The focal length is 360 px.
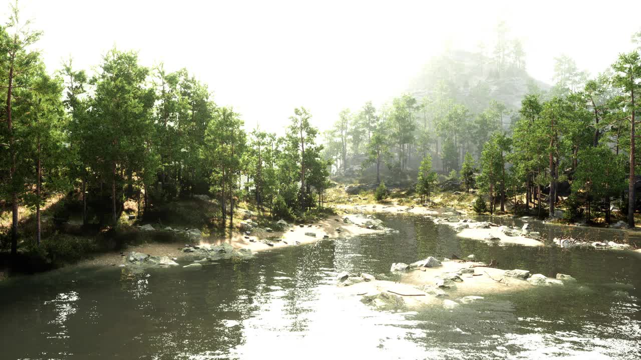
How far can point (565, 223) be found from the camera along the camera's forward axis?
48625mm

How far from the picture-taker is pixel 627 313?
15586 millimetres

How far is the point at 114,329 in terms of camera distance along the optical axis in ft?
46.4

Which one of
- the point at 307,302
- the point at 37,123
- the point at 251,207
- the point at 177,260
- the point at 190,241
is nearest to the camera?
the point at 307,302

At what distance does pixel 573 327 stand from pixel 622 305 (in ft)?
16.3

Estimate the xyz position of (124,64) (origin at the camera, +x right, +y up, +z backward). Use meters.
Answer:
(-23.05, 13.61, -41.84)

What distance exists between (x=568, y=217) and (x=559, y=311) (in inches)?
1581

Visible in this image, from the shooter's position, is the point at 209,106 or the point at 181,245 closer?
the point at 181,245

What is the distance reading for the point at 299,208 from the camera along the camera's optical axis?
5522cm

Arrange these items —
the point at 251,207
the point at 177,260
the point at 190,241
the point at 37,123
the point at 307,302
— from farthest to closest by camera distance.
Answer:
the point at 251,207 → the point at 190,241 → the point at 177,260 → the point at 37,123 → the point at 307,302

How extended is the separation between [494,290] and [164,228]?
94.1 ft

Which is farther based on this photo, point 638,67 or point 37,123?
point 638,67

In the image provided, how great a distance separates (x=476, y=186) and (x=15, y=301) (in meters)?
79.0

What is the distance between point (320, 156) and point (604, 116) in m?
43.5

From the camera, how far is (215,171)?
140 ft

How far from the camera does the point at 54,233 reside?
27.4 meters

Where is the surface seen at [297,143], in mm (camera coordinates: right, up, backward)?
(-3952, 6247, -60250)

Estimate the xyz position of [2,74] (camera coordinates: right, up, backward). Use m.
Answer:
(-20.38, 6.78, -22.73)

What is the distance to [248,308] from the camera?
16.7 m

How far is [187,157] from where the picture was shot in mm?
42188

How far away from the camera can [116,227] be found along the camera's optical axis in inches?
1214

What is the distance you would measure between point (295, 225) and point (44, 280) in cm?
2846

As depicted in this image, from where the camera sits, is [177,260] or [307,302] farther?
[177,260]
